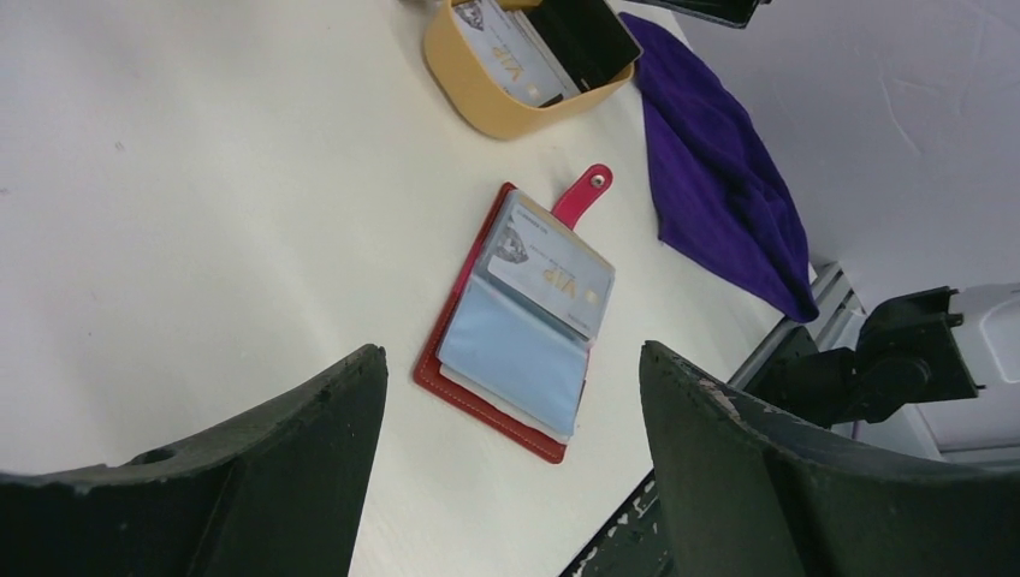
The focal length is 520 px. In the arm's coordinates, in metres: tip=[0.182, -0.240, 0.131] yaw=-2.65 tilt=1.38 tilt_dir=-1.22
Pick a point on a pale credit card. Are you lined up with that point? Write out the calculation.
Pale credit card: at (543, 261)
Where the gripper would land if lowered straight down: (359, 429)
Offset right in the image ~ 0.097 m
Offset up in the image ~ 0.111 m
Image right, in the arm's axes = (cos(yaw), sin(yaw)) = (cos(-2.65), sin(-2.65)) = (-0.882, -0.472)
Image up, in the arm's axes = (-sin(yaw), cos(yaw)) = (0.472, -0.882)
Move = offset right * image right + offset up * image up = 0.097 * (-0.882, -0.472) + 0.111 * (0.472, -0.882) = (-0.033, -0.144) m
New position = tip + move = (0.182, -0.240) + (-0.033, -0.144) = (0.149, -0.384) m
Length of the move = sqrt((-0.033)**2 + (-0.144)**2) = 0.148 m
Lined up (within 0.02 m)? 0.148 >= 0.02, so no
